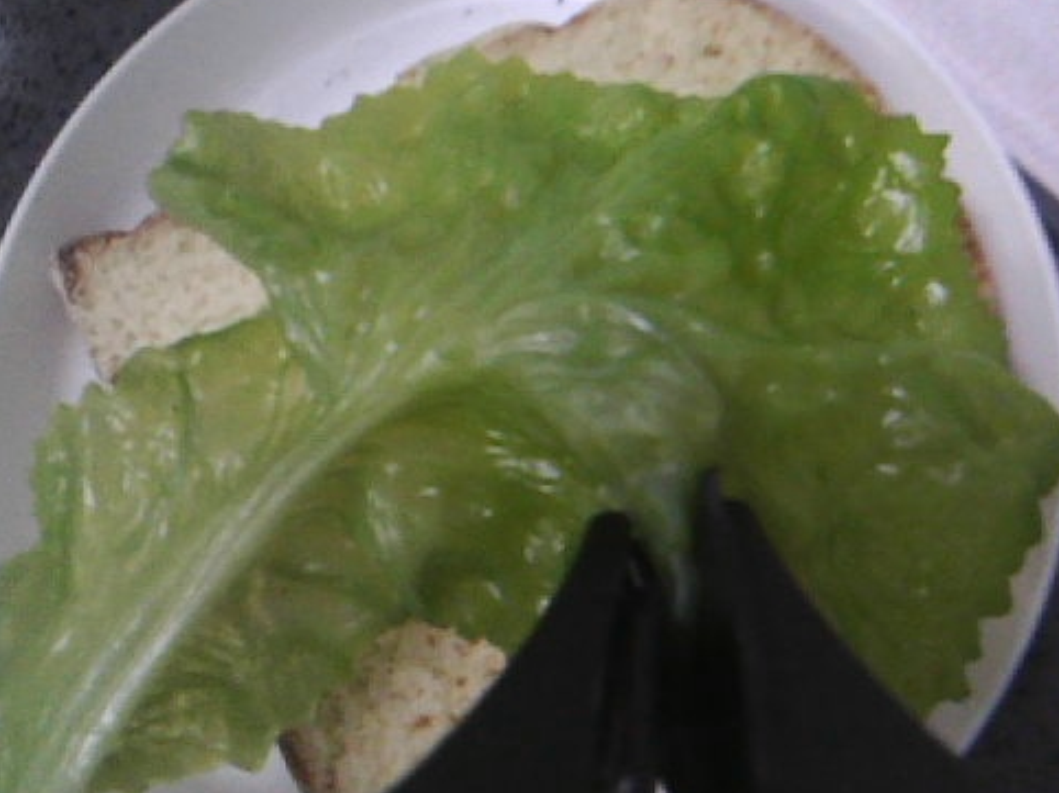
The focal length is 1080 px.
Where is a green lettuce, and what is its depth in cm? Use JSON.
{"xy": [561, 295], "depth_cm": 13.2}
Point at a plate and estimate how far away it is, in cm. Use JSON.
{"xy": [313, 25], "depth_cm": 21.1}
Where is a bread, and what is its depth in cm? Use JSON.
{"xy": [157, 284], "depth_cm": 18.5}
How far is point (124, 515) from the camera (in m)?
0.134
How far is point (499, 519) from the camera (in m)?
0.131
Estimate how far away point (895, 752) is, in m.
0.070
